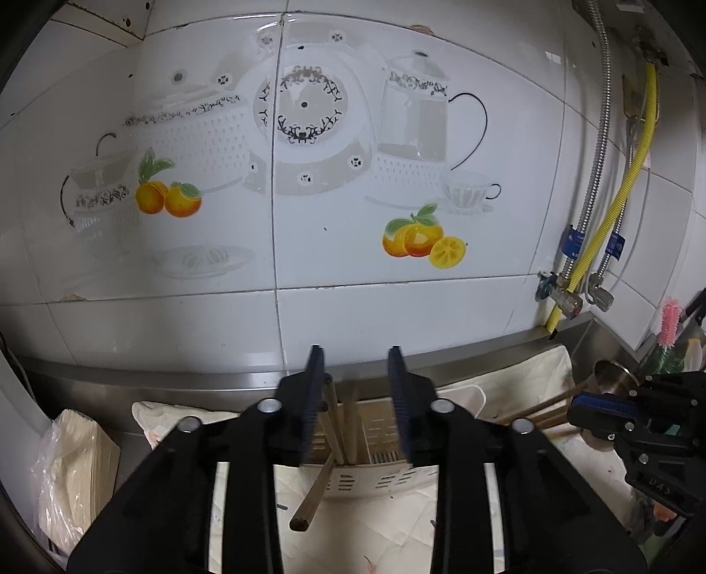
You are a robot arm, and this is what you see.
Prompt: Tell me how far it is between the surface at (446, 301) and the surface at (350, 379). Roughly is fine.
Response: 15 cm

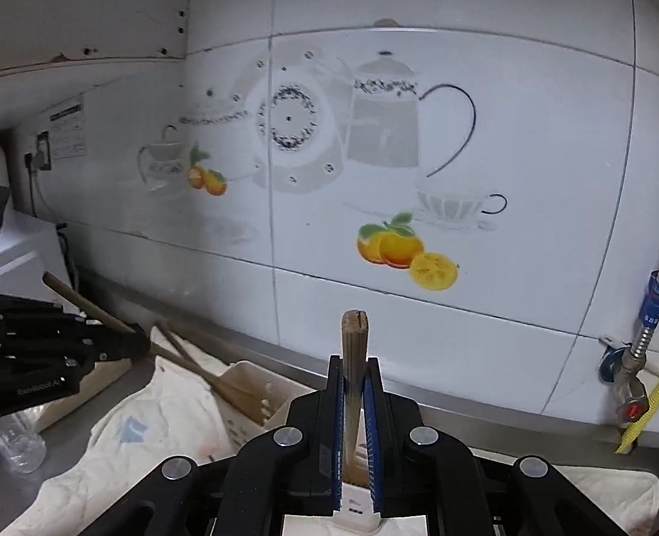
Prompt: Tell me how far it is between the surface at (62, 208) and the surface at (175, 27). Roughly is fine.
Response: 52 cm

